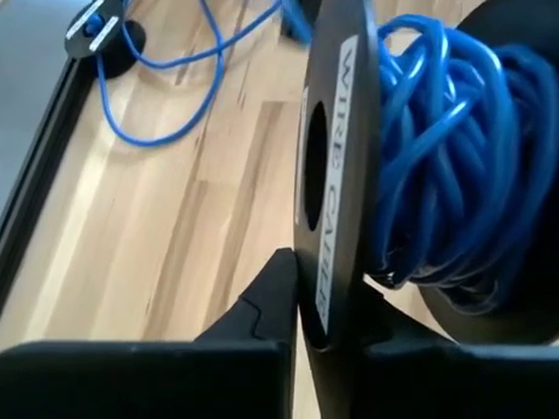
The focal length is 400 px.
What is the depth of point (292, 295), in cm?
7.7
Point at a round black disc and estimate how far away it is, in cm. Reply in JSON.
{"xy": [543, 16], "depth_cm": 8.1}
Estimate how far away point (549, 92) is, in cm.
7.5
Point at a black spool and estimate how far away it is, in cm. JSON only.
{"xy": [104, 42], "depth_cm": 35.0}
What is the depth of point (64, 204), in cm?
34.3
